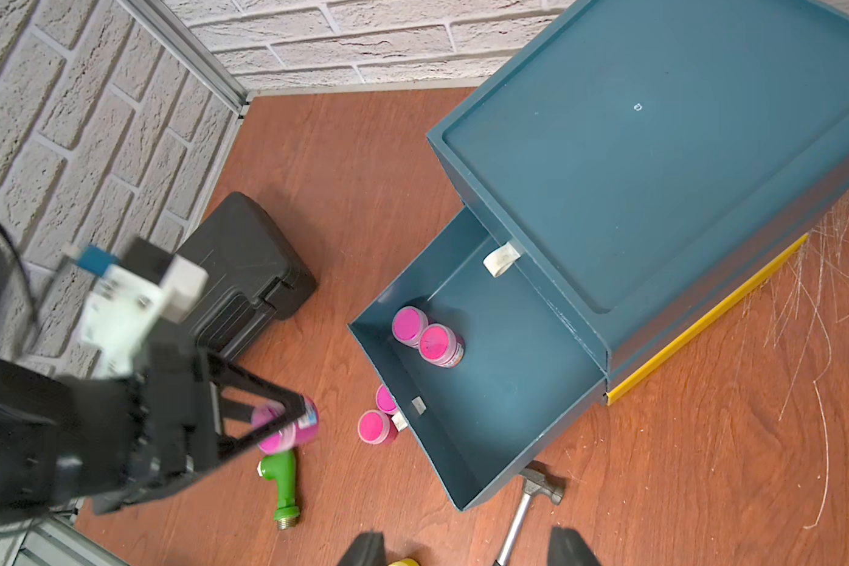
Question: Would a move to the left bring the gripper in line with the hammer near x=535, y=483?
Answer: no

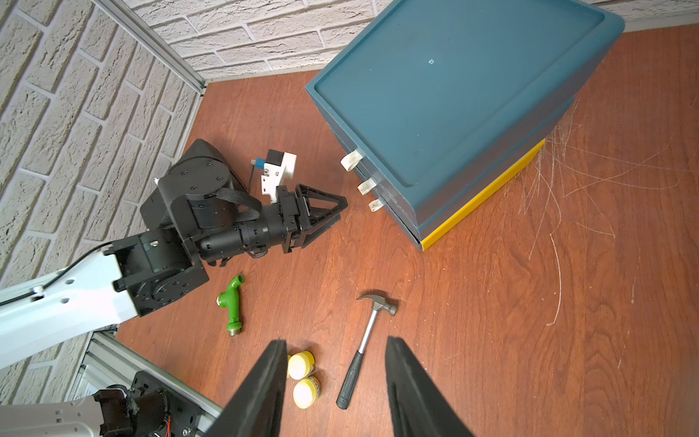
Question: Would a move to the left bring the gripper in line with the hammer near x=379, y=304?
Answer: no

